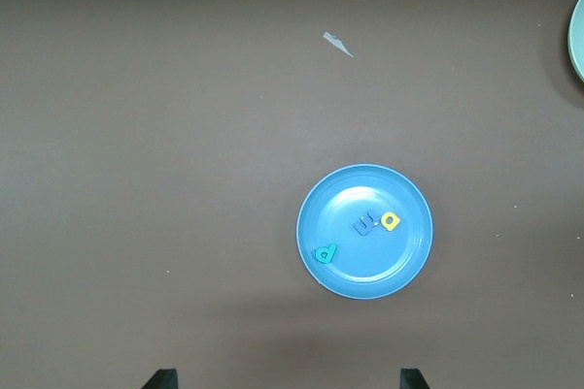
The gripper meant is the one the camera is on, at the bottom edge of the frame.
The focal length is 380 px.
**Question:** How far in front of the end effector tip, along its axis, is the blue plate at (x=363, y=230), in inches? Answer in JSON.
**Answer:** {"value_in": 15.8}

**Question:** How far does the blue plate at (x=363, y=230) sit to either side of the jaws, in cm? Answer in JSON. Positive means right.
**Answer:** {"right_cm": 8.4}

